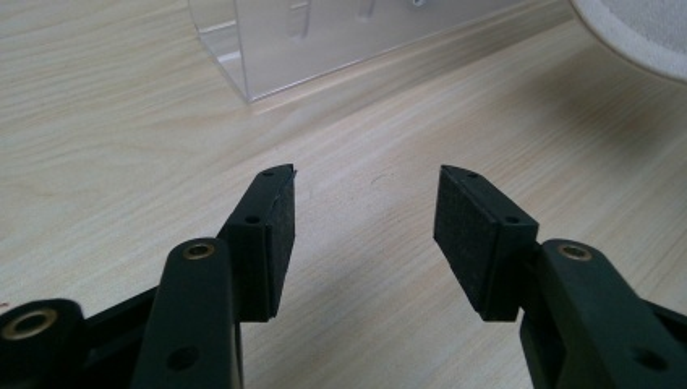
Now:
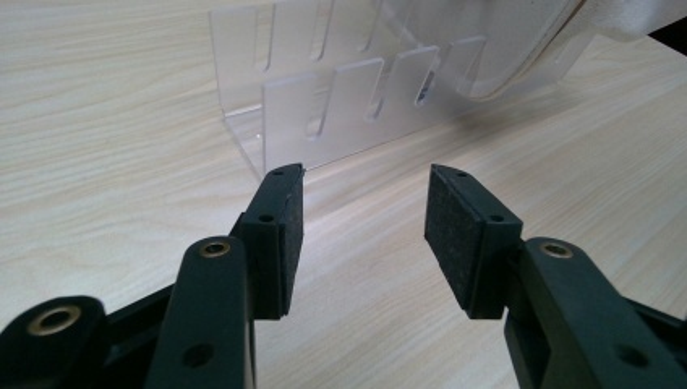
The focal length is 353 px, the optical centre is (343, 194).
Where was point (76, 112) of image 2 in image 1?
[28, 36]
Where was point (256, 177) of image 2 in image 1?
[239, 95]
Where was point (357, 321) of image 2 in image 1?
[361, 237]
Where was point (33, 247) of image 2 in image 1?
out of view
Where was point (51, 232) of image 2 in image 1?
[7, 161]
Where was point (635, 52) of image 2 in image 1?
out of view
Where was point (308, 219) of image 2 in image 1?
[300, 134]
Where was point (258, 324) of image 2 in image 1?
hidden
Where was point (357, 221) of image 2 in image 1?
[355, 135]
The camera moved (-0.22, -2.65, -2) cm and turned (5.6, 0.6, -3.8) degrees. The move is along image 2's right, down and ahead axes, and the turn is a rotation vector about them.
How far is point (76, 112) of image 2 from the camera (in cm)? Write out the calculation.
In image 1: (28, 36)
Lens distortion: small
With the camera's turn undone = (28, 36) rotated by (-5.6, -0.6, 3.8) degrees = (44, 55)
Shift in y = 55 - 112 = -57 px
Pixels from centre = 55 - 194 = -139 px
Depth = (focal length * move down - pixels from centre * move ahead) / shift = (353 * (-2.65) - (-139) * (-2)) / (-57) = (-935.45 - 278) / (-57) = -1213.45 / (-57) = 21.3 cm
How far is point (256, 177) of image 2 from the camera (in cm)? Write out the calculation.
In image 1: (239, 95)
Lens distortion: small
With the camera's turn undone = (239, 95) rotated by (-5.6, -0.6, 3.8) degrees = (243, 124)
Shift in y = 124 - 177 = -53 px
Pixels from centre = 124 - 194 = -70 px
Depth = (focal length * move down - pixels from centre * move ahead) / shift = (353 * (-2.65) - (-70) * (-2)) / (-53) = (-935.45 - 140) / (-53) = -1075.45 / (-53) = 20.3 cm
